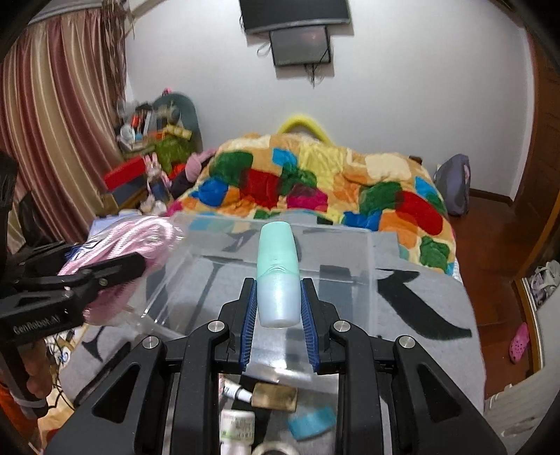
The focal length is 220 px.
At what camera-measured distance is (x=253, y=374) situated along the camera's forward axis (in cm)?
17.5

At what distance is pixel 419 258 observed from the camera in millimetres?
433

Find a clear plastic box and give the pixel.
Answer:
(368,252)

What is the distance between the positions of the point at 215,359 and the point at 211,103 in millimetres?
1883

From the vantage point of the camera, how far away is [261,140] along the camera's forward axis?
785mm

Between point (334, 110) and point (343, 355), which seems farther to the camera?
point (334, 110)

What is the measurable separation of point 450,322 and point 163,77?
7.384 ft

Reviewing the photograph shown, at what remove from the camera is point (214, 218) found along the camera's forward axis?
0.27 metres

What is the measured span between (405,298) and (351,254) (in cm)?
9.1

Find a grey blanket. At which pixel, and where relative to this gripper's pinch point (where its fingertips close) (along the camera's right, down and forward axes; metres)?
[420, 294], offset (0.182, 0.042, 0.090)

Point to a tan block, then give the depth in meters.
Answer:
[275,396], 0.152 meters

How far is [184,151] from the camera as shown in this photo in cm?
158.5

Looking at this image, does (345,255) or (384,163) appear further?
(384,163)

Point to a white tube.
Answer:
[238, 392]

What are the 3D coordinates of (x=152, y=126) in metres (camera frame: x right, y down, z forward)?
(-1.013, -0.880, 1.429)

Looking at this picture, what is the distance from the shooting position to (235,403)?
15.5 centimetres

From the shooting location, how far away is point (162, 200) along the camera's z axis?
3.426 ft

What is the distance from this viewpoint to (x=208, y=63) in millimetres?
1270

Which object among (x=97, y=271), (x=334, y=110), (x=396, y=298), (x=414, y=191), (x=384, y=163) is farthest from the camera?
(x=334, y=110)

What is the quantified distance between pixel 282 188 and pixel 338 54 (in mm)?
1184

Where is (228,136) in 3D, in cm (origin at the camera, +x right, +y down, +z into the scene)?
(-39.2, -81.5, 168.5)
